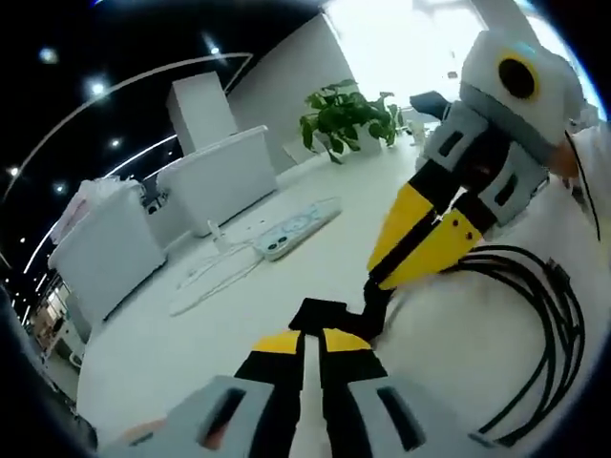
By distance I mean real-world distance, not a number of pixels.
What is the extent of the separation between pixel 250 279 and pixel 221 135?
2833mm

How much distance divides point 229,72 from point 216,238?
3.99 meters

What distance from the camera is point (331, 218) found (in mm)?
320

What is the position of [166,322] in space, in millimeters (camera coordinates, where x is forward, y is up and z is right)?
(228, -138, -225)

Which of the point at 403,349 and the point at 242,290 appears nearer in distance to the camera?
the point at 403,349

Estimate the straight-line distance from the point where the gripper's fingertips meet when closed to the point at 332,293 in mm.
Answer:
60

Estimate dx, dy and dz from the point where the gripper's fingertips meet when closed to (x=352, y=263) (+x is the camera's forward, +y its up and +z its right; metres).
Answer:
(0.082, 0.018, 0.044)

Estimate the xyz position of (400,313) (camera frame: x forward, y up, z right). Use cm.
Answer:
(13.2, -6.0, 6.6)

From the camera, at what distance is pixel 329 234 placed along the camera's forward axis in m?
0.28

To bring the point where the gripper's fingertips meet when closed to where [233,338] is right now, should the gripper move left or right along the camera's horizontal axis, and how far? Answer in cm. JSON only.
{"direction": "left", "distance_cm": 7.6}

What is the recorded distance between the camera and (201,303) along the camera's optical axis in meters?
0.24

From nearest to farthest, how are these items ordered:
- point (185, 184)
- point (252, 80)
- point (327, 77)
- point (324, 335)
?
point (324, 335) < point (185, 184) < point (327, 77) < point (252, 80)

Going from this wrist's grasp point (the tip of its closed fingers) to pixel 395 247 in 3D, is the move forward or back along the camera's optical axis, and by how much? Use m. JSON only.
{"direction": "back", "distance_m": 0.033}

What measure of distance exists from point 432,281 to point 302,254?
0.17 m

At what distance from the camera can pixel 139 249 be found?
0.43m

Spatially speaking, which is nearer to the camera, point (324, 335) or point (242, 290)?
point (324, 335)

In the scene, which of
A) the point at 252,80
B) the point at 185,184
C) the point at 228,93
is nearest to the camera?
the point at 185,184

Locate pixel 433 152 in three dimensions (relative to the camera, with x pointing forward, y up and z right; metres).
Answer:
(0.094, 0.046, 0.069)

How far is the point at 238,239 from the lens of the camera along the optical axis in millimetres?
413

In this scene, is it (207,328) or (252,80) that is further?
(252,80)

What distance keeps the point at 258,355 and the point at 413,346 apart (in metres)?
0.10

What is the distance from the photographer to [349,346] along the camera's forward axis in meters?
0.08

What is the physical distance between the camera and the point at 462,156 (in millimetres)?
84

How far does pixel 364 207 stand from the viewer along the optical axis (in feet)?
1.03

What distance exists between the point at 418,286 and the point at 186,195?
0.58 metres

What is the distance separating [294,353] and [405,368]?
7.4cm

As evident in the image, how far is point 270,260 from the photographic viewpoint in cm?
26.9
